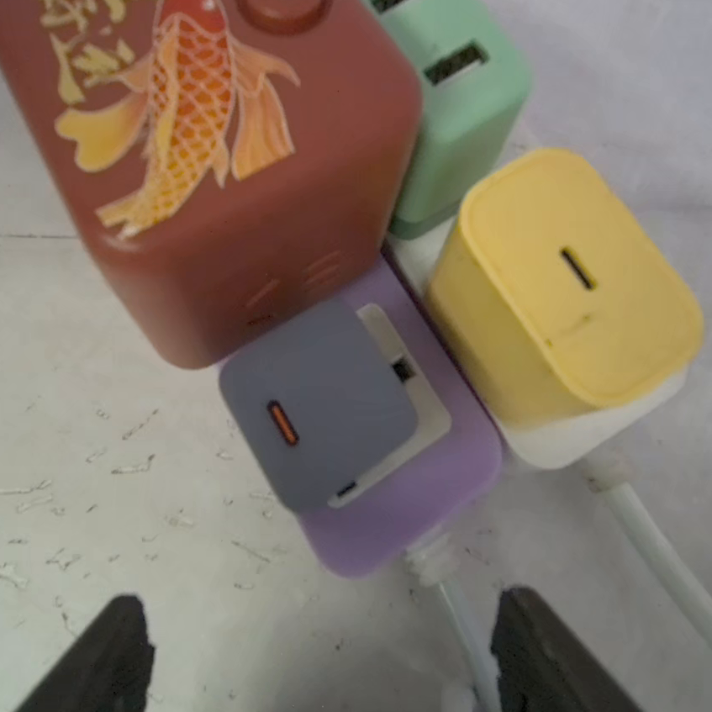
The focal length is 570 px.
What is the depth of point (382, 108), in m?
0.087
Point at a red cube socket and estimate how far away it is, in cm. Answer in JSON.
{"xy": [218, 92], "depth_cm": 8.6}
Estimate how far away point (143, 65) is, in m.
0.087
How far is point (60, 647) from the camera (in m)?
0.146
